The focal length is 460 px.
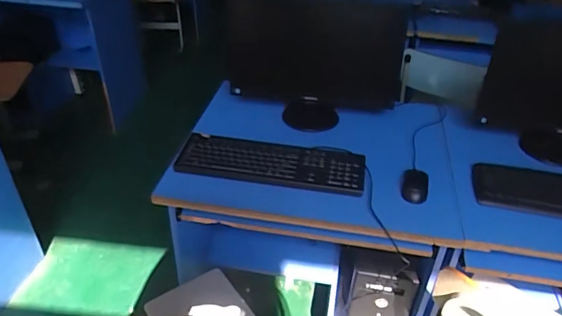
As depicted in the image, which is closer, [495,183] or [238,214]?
[238,214]

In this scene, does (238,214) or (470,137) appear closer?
(238,214)

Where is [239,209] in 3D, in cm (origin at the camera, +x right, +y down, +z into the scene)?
(-9.4, 11.8, 104.5)

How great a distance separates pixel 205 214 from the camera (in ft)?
3.644

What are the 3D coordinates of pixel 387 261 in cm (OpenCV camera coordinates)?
(28.4, 27.7, 120.6)

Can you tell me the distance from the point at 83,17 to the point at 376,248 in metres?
1.893

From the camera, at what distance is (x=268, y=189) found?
43.10 inches

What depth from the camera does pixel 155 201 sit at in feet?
3.545

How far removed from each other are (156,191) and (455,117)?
0.917 metres

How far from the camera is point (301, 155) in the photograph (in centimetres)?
118.0

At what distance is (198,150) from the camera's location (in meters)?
1.206

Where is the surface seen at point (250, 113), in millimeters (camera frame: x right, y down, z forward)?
(-91, -136, 1394)

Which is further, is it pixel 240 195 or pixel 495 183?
pixel 495 183

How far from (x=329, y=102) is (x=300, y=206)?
44.7 centimetres

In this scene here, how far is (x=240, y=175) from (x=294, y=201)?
16.7 cm

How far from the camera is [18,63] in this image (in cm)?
247.2

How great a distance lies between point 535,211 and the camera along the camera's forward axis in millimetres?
1068

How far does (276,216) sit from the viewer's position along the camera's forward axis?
40.94 inches

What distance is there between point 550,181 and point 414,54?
105.3 centimetres

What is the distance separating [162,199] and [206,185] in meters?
0.106

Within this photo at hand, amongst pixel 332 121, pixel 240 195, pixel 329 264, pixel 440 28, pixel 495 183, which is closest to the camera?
pixel 240 195

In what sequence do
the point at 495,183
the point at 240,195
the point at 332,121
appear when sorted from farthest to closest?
the point at 332,121, the point at 495,183, the point at 240,195

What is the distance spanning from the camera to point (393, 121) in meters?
1.400
